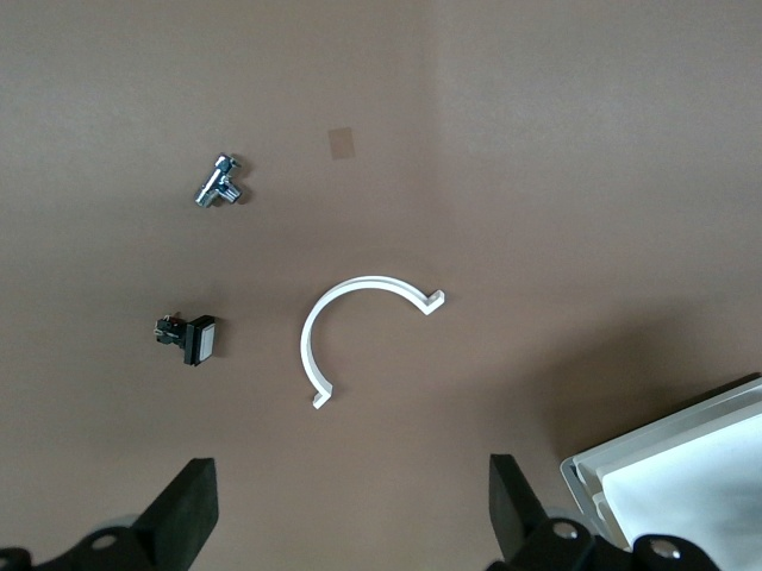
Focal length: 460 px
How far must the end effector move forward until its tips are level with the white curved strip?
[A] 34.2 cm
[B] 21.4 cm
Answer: [A] 34.2 cm
